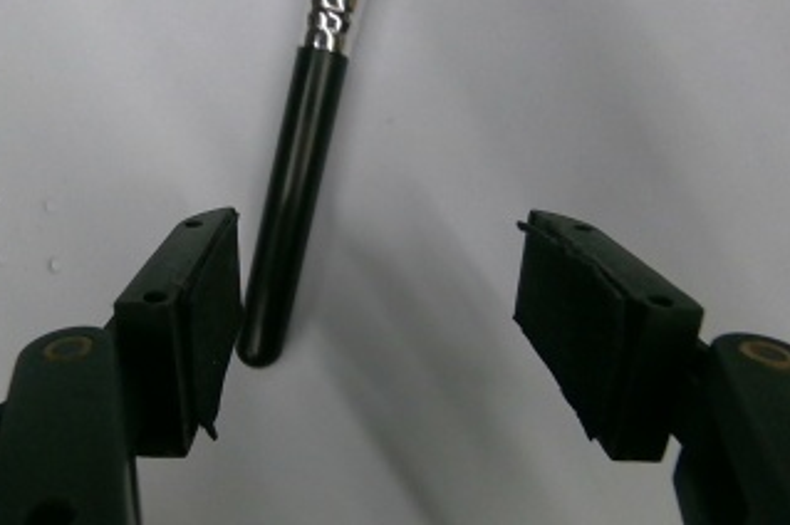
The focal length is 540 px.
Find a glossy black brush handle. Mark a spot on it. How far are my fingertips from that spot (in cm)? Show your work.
Where the fingertips would meet: pixel (375, 269), depth ≈ 11.2 cm
Glossy black brush handle: pixel (320, 65), depth ≈ 11.9 cm
Ahead = object depth - fingertip depth = 11.9 - 11.2 = 0.7 cm
Right of the fingertips ≈ -1.2 cm
Down from the fingertips ≈ -4.4 cm
Straight-line distance = √(ahead² + right² + down²) = √(0.7² + (-1.2)² + (-4.4)²) = 4.6 cm
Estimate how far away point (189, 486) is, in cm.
14.1
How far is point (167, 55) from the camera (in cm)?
13.0
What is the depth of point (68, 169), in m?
0.135
